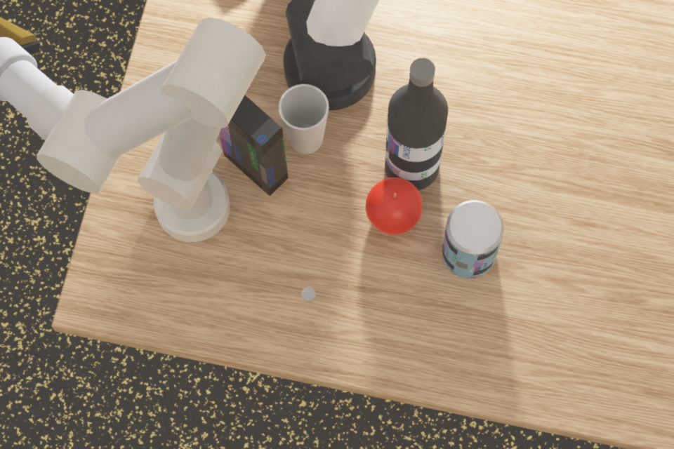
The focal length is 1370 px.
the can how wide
0.2 ft
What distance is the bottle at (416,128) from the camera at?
5.6 ft
